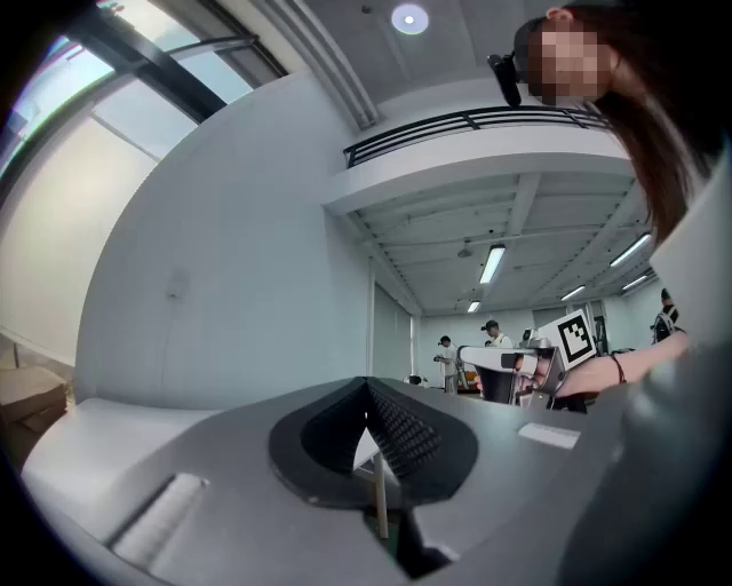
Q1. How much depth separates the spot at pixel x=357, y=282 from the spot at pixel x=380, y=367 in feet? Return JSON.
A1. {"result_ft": 2.6}

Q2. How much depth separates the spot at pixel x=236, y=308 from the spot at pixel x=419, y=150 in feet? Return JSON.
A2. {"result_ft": 1.6}

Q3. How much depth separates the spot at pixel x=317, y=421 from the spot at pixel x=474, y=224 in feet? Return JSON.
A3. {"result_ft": 6.6}

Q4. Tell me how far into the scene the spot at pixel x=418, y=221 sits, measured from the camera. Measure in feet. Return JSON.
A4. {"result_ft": 7.0}

